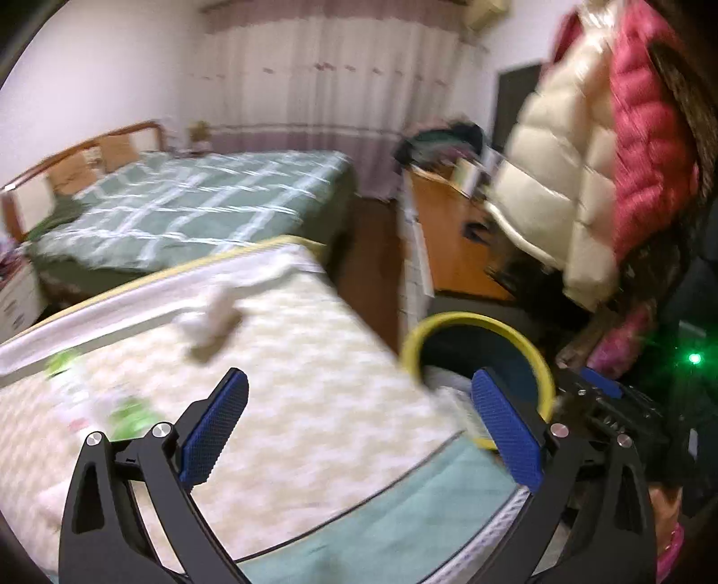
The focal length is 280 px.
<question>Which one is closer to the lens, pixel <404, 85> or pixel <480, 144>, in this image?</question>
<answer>pixel <480, 144></answer>
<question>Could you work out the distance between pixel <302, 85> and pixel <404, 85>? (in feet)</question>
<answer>3.5</answer>
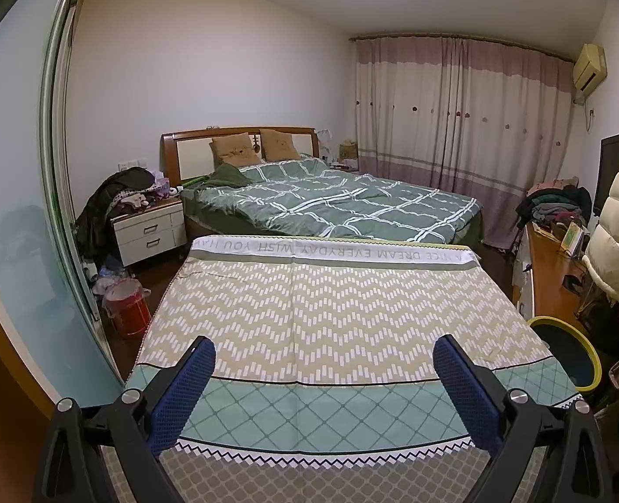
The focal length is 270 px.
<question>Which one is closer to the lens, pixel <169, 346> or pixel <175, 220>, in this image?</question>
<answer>pixel <169, 346></answer>
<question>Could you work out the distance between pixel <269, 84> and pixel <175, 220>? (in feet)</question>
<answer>5.9</answer>
